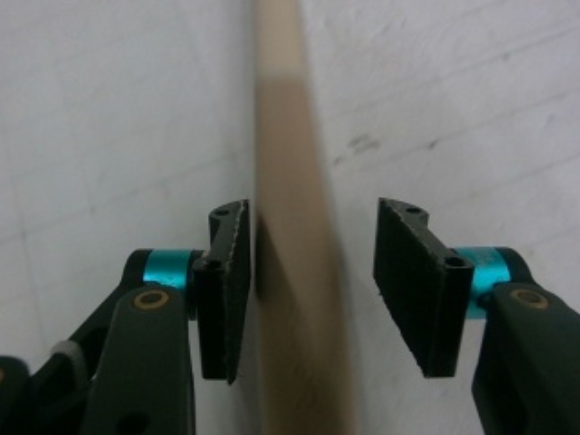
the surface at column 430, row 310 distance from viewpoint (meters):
0.071
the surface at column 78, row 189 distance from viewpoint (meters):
0.123
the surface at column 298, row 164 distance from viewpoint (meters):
0.100
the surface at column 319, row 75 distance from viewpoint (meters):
0.130
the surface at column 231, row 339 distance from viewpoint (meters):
0.070
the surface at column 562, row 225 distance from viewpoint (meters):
0.114
